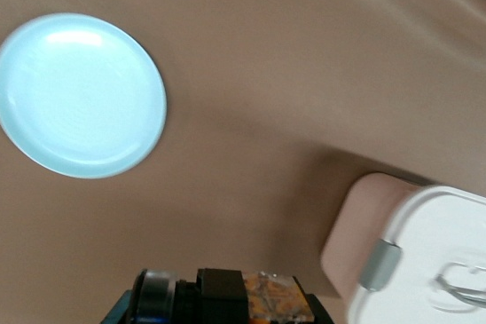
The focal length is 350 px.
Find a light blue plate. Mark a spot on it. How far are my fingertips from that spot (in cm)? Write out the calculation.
Where the fingertips would meet: at (220, 315), depth ≈ 16.4 cm
Light blue plate: at (78, 98), depth ≈ 40.4 cm
Forward = object depth - fingertip depth = 40.4 - 16.4 = 24.0 cm
Right of the fingertips ≈ -18.3 cm
Down from the fingertips ≈ -16.6 cm
Total distance = √(forward² + right² + down²) = √(24.0² + (-18.3)² + (-16.6)²) = 34.4 cm
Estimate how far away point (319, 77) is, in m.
0.482
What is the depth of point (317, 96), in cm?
49.0
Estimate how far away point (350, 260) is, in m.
0.489
